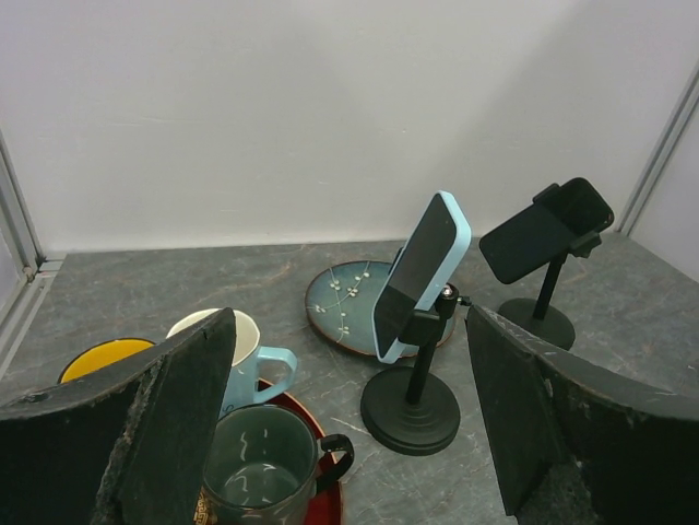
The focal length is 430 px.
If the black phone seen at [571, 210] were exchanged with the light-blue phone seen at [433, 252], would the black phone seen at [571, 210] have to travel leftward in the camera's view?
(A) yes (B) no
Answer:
(A)
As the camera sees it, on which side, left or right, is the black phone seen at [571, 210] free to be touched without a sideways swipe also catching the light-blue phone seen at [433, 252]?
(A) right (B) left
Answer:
(A)
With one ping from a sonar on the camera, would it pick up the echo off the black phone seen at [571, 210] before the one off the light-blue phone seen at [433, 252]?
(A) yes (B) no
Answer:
(B)
